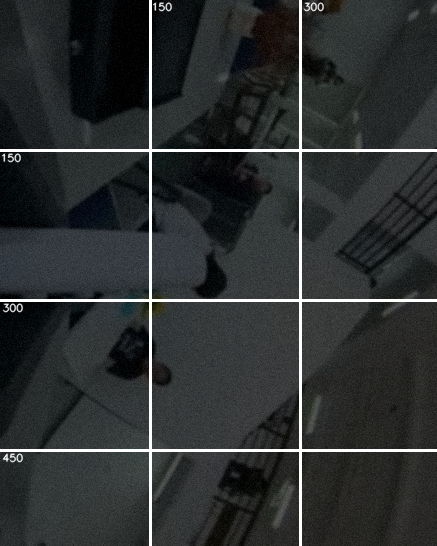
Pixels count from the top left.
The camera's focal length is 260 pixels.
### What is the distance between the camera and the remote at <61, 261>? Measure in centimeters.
Approximately 8cm

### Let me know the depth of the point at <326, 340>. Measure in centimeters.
Approximately 334cm

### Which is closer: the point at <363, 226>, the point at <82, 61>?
The point at <82, 61>

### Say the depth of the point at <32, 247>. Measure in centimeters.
Approximately 8cm

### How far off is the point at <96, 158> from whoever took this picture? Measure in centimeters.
Approximately 49cm

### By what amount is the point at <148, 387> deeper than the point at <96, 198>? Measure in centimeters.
Approximately 186cm

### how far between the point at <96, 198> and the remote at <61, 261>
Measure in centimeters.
Approximately 69cm

